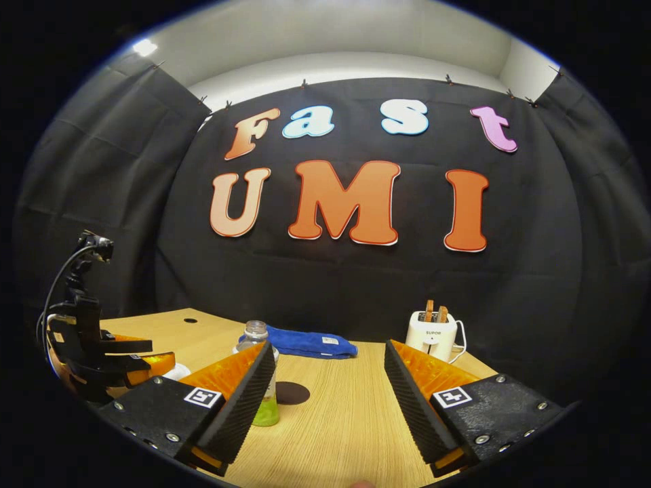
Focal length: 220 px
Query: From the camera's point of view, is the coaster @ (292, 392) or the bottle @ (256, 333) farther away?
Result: the coaster
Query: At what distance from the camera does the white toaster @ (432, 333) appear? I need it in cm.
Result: 39.4 centimetres
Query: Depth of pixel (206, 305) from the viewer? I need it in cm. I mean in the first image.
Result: 79.5 centimetres
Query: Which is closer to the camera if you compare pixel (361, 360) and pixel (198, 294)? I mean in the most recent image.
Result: pixel (361, 360)
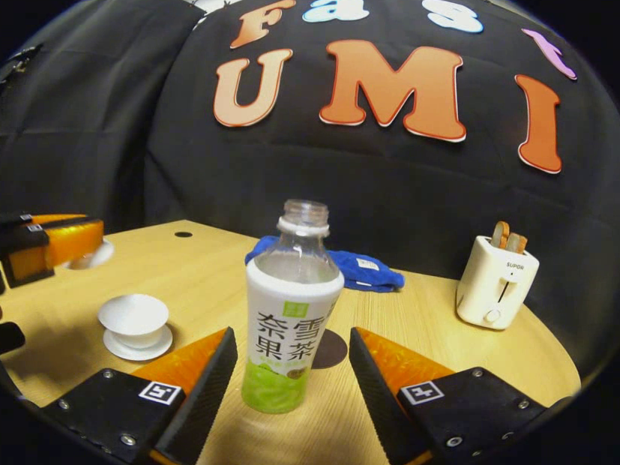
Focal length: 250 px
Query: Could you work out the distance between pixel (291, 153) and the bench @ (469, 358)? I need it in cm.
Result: 64.1 centimetres
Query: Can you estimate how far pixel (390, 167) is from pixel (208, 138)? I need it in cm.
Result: 58.5 centimetres
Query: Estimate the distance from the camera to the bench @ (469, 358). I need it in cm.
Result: 25.7 centimetres
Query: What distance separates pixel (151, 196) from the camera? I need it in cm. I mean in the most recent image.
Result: 85.1 centimetres
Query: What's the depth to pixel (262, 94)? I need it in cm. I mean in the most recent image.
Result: 59.0 centimetres
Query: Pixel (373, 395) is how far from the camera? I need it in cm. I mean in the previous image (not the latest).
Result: 34.1 centimetres
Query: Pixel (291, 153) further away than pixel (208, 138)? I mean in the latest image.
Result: no
